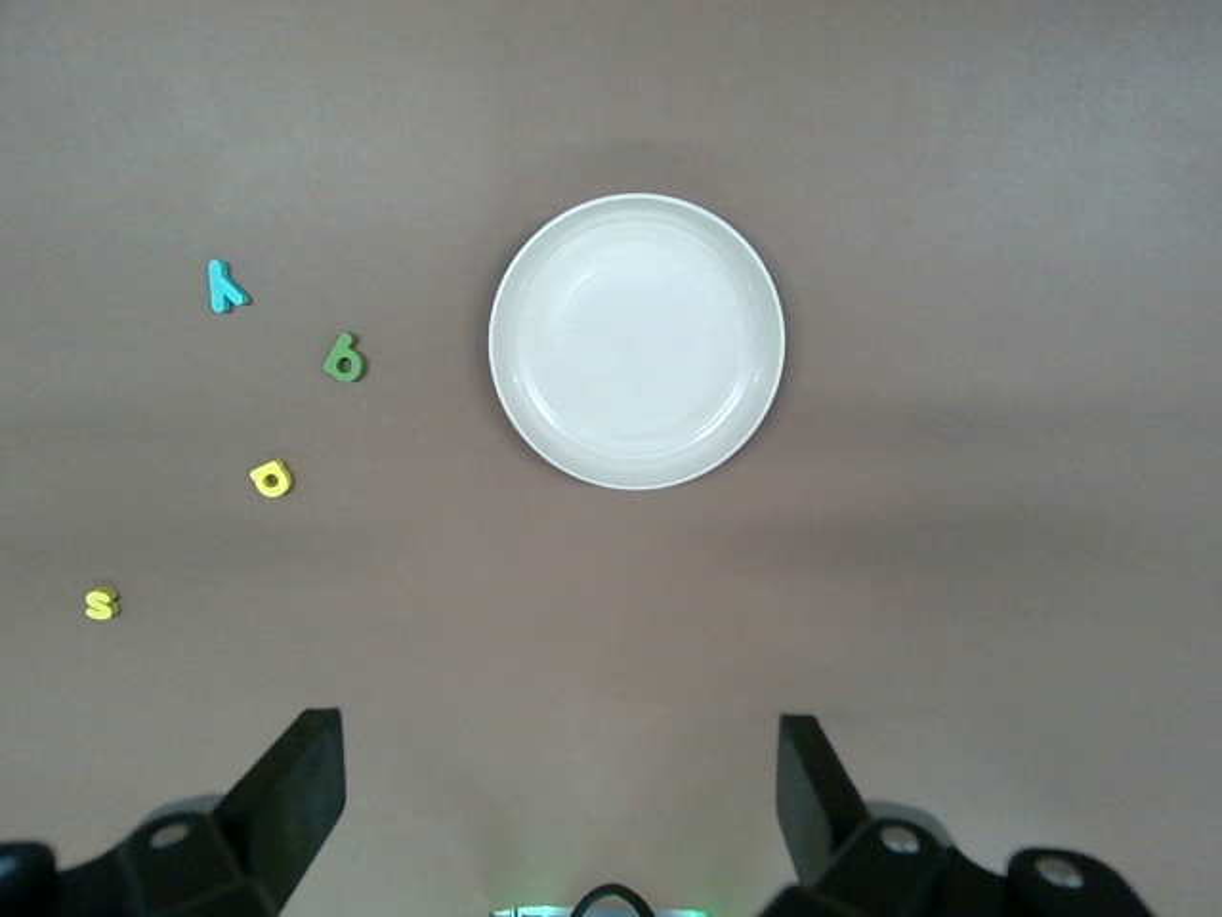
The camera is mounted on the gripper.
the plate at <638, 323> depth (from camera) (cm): 51.1
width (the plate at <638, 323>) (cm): 19.7
